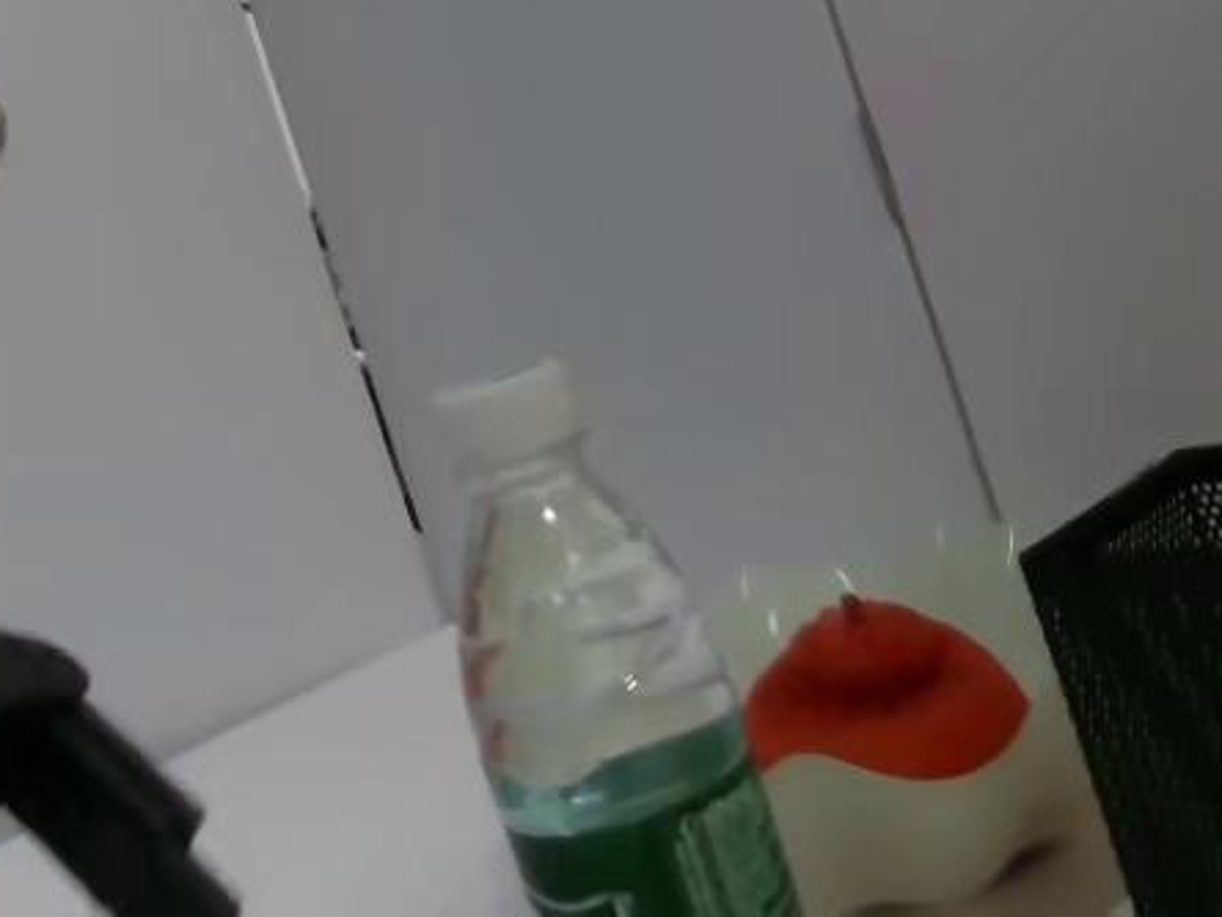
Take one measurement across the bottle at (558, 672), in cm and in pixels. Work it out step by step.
Physical size ≈ 5.5 cm
Endpoints: (465, 701), (702, 629)
Size in pixels = √((702 - 465)² + (701 - 629)²) = 248 px
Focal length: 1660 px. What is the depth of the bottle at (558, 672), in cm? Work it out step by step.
Depth = focal length × physical size / size in pixels = 1660 × 5.5 / 248 = 36.8 cm
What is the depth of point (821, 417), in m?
0.699
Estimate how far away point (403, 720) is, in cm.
79.7
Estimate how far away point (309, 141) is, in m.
0.949
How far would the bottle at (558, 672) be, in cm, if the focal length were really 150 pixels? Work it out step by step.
Depth = focal length × physical size / size in pixels = 150 × 5.5 / 248 = 3.3 cm
